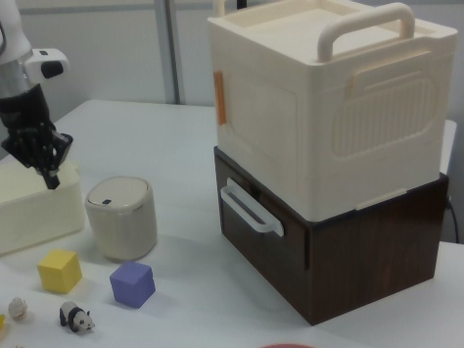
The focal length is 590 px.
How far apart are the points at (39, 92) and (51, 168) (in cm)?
12.9
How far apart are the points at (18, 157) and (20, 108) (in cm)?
11.6
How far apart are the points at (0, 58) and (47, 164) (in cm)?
19.1
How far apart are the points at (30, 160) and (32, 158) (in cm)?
2.3
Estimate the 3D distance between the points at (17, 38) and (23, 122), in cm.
12.1
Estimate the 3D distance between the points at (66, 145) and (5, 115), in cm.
10.1
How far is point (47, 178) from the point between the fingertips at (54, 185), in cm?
2.4
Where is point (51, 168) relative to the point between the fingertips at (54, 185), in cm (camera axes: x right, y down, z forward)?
0.1, -2.6, -3.5
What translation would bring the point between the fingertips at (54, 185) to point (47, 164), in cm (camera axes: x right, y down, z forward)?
-0.3, -3.1, -4.4
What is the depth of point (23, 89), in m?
0.86
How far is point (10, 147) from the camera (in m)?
0.97
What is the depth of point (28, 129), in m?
0.93
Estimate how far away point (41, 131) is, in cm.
92.3
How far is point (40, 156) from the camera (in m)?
0.95
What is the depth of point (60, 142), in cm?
92.2
